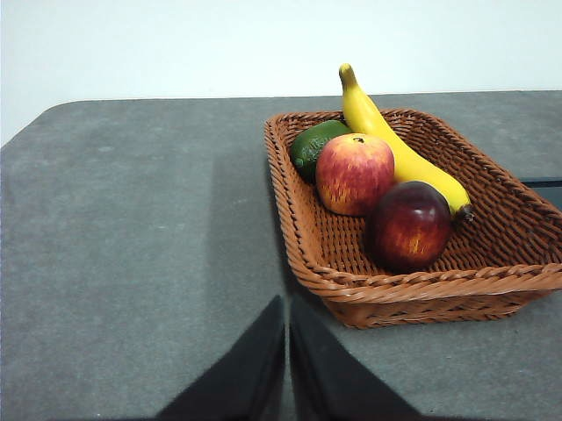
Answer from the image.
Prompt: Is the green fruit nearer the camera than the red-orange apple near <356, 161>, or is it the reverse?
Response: red-orange apple

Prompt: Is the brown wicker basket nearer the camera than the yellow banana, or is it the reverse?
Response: brown wicker basket

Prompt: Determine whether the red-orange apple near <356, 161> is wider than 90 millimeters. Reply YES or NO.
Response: NO

